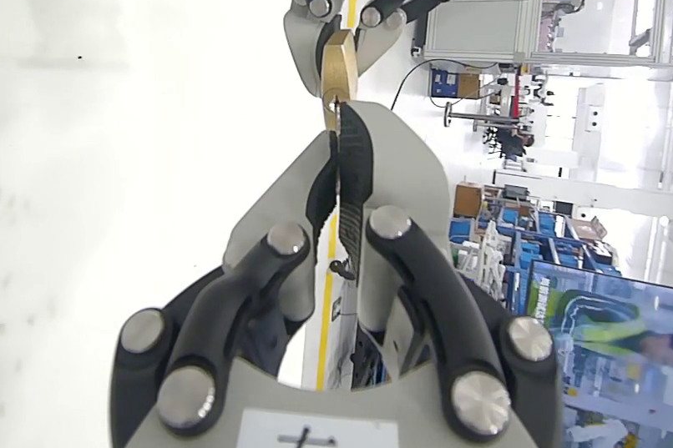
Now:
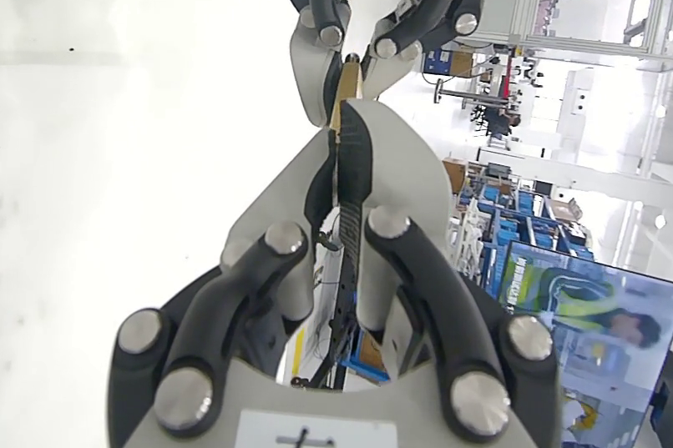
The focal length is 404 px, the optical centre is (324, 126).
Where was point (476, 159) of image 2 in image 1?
[492, 182]
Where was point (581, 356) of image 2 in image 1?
[616, 379]
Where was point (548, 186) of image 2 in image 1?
[568, 206]
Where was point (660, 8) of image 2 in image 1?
[663, 17]
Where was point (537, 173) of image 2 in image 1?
[556, 193]
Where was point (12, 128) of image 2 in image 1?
[25, 129]
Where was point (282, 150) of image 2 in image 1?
[288, 161]
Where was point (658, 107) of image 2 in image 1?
out of view
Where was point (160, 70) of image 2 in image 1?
[165, 79]
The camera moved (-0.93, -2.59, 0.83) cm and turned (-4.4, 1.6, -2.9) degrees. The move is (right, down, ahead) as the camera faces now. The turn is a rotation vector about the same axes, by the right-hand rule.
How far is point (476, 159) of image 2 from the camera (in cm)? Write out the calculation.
In image 1: (492, 182)
Lens distortion: small
Corrected for the turn = (492, 182) rotated by (4.4, -1.6, 2.9) degrees = (475, 158)
Shift in x = 475 - 476 = -1 px, too small to triangulate
Depth by eye ≈ 691.6 cm
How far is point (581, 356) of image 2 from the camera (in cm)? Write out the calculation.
In image 1: (616, 379)
Lens distortion: too large to triangulate
Depth by eye ≈ 199.7 cm
